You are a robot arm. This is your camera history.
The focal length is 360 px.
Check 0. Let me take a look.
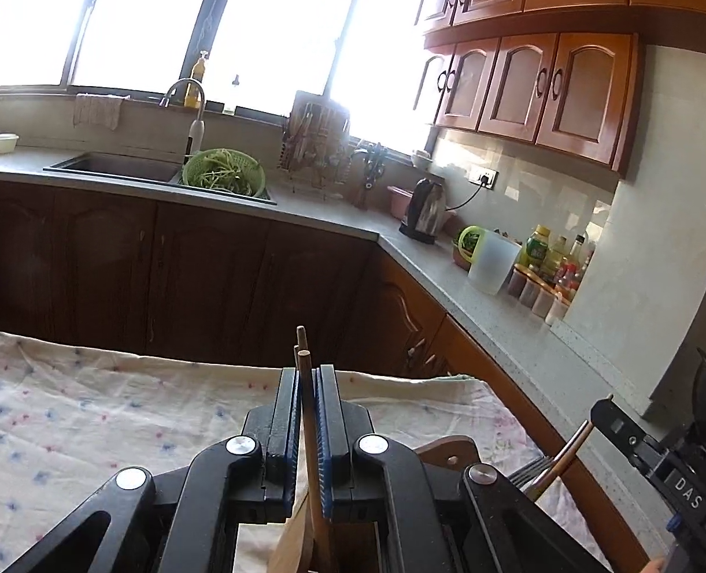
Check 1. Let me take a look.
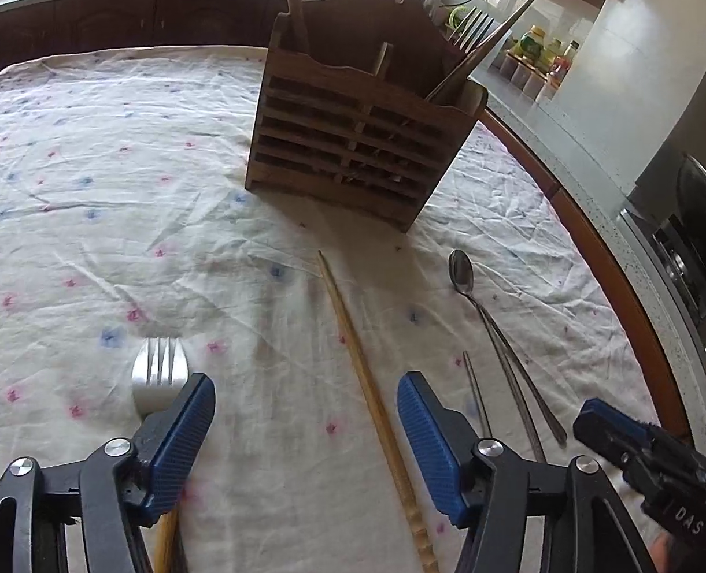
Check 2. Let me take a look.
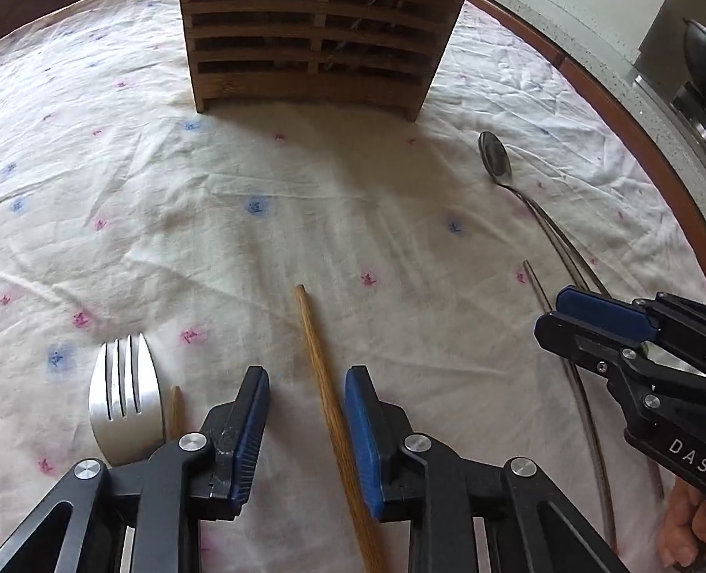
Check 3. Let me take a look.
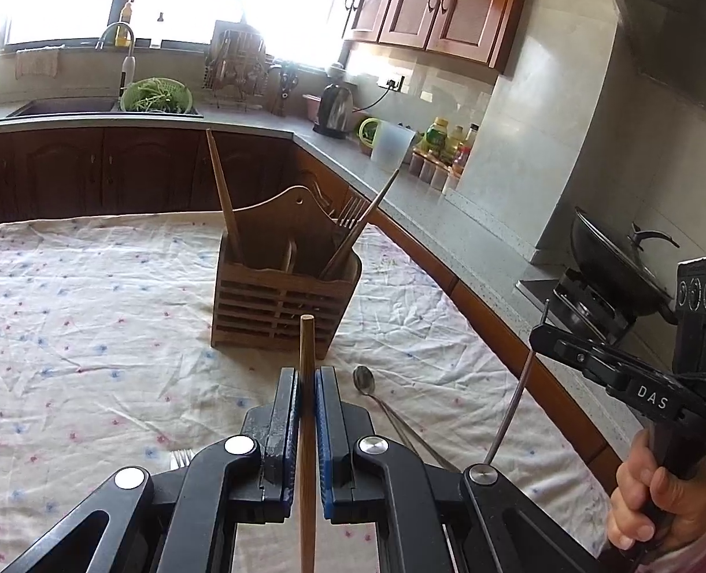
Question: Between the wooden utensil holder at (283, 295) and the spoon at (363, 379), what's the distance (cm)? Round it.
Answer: 14 cm.

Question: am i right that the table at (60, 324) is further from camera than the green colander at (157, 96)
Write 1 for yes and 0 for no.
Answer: 0

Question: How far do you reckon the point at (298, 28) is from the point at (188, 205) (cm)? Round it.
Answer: 128 cm.

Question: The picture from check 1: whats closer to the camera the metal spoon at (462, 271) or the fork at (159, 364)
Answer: The fork.

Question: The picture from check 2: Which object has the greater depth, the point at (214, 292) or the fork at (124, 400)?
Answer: The point at (214, 292).

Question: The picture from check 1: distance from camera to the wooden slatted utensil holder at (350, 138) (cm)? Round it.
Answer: 24 cm.

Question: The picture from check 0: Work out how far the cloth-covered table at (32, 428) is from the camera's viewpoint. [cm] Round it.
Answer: 22 cm.

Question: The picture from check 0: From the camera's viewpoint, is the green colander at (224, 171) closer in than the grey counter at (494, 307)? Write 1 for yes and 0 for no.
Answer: 0

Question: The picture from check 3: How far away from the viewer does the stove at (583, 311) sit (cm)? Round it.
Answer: 70 cm.

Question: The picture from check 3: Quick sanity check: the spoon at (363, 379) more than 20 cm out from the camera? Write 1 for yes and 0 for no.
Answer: 1

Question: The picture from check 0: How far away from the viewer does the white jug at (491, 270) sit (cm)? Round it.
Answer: 98 cm.

